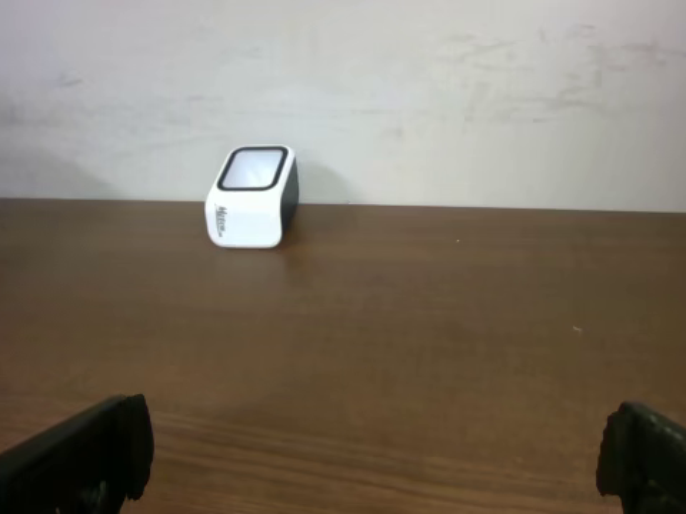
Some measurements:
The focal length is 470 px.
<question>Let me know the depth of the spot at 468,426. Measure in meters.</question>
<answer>0.302 m or so.</answer>
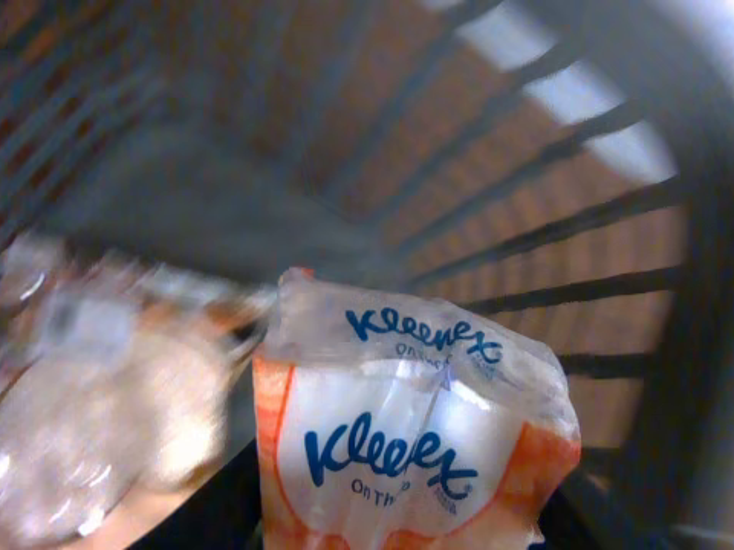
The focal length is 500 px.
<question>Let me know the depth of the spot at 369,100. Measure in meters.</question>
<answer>0.247 m or so.</answer>
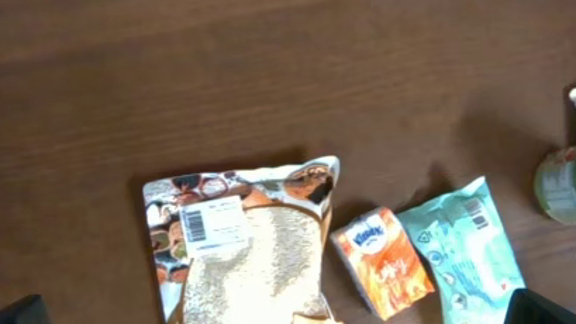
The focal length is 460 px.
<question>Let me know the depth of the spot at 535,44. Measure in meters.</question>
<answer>0.437 m or so.</answer>
